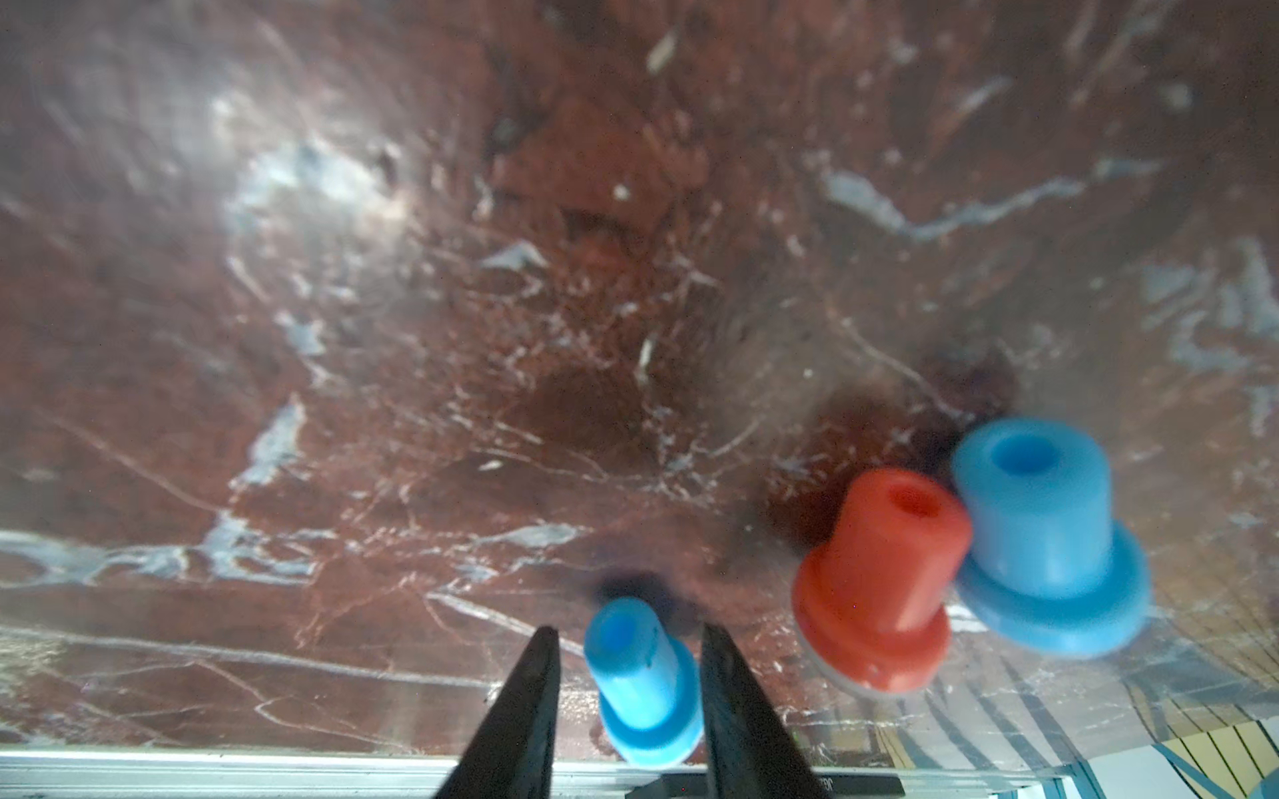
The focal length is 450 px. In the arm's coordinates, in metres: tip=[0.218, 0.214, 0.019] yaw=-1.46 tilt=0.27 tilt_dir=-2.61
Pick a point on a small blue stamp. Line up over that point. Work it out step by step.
Small blue stamp: at (640, 681)
Where the gripper would land: (631, 648)
Gap right in the image: about 0.002 m
Gap up in the image: about -0.002 m
Image right, in the arm's axes = (cos(yaw), sin(yaw)) = (cos(-1.46), sin(-1.46)) = (0.111, -0.994)
Image up, in the arm's axes = (-sin(yaw), cos(yaw)) = (0.994, 0.111)
Move = gap right * image right + gap up * image up = 0.002 * (0.111, -0.994) + (-0.002) * (0.994, 0.111) = (-0.002, -0.002) m
Target = tip + move = (0.218, 0.214) + (-0.002, -0.002) = (0.216, 0.212) m
Length of the move = sqrt((-0.002)^2 + (-0.002)^2) = 0.003 m
Already lined up (within 0.02 m)? 0.003 < 0.02, so yes
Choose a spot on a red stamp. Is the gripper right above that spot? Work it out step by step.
Red stamp: at (880, 581)
Where the gripper would land: (631, 648)
Gap right in the image: about 0.040 m
Gap up in the image: about 0.032 m
Image right, in the arm's axes = (cos(yaw), sin(yaw)) = (cos(-1.46), sin(-1.46)) = (0.111, -0.994)
Image up, in the arm's axes = (-sin(yaw), cos(yaw)) = (0.994, 0.111)
Move = gap right * image right + gap up * image up = 0.040 * (0.111, -0.994) + 0.032 * (0.994, 0.111) = (0.036, -0.036) m
Target = tip + move = (0.218, 0.214) + (0.036, -0.036) = (0.254, 0.178) m
Length of the move = sqrt(0.036^2 + (-0.036)^2) = 0.051 m
Lined up (within 0.02 m)? 0.051 >= 0.02, so no
